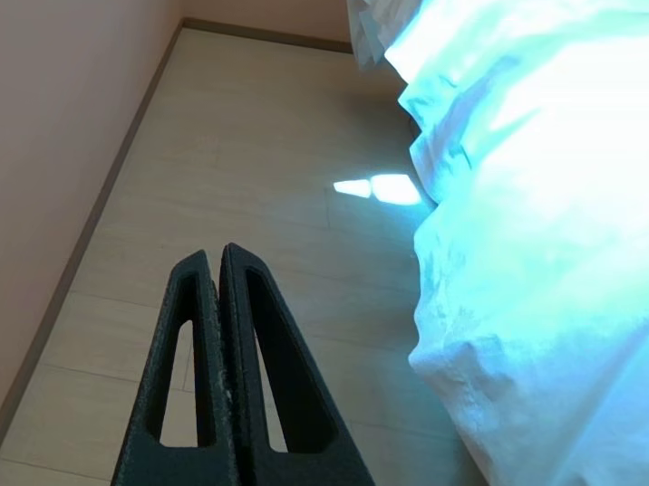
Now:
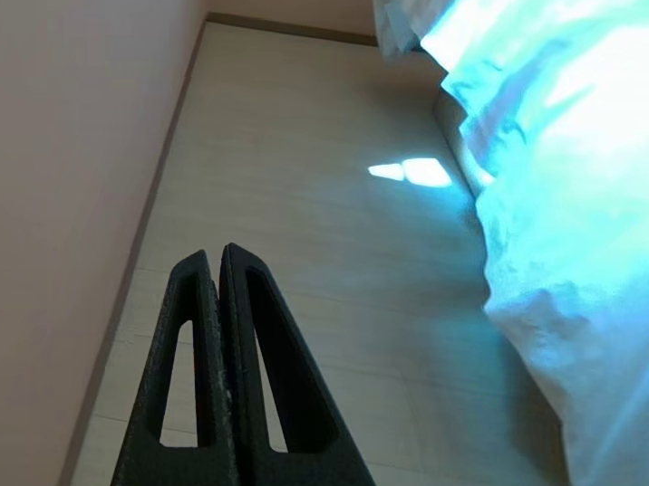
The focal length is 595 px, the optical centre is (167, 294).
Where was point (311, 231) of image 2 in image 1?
[264, 252]
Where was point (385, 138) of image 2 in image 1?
[355, 151]
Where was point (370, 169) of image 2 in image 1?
[335, 185]
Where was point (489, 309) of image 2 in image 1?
[413, 359]
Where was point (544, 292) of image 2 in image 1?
[468, 346]
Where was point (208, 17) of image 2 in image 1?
[184, 23]
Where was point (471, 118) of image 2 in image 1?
[422, 138]
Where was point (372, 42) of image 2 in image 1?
[349, 51]
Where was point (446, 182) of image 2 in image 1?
[416, 200]
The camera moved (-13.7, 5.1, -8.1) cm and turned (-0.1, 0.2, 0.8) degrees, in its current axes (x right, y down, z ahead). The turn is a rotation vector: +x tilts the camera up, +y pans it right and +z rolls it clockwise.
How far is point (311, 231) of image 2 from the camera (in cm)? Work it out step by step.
Same point in image 1: (264, 252)
Lens distortion: small
With the camera's turn undone = (264, 252) rotated by (0.1, -0.2, -0.8) degrees = (261, 250)
Parallax in x = 261 - 311 = -50 px
Pixels from centre = 261 - 167 = 94 px
Depth = (focal length · move right - pixels from centre · move ahead) / parallax = (595 · (-13.7) - 94 · (-8.1)) / (-50) = (-8151.5 - (-761.4)) / (-50) = -7390.1 / (-50) = 147.8 cm
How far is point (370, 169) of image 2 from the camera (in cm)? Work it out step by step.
Same point in image 1: (335, 185)
Lens distortion: small
With the camera's turn undone = (335, 185) rotated by (0.1, -0.2, -0.8) degrees = (331, 182)
Parallax in x = 331 - 370 = -39 px
Pixels from centre = 331 - 167 = 164 px
Depth = (focal length · move right - pixels from centre · move ahead) / parallax = (595 · (-13.7) - 164 · (-8.1)) / (-39) = (-8151.5 - (-1328.4)) / (-39) = -6823.1 / (-39) = 175.0 cm
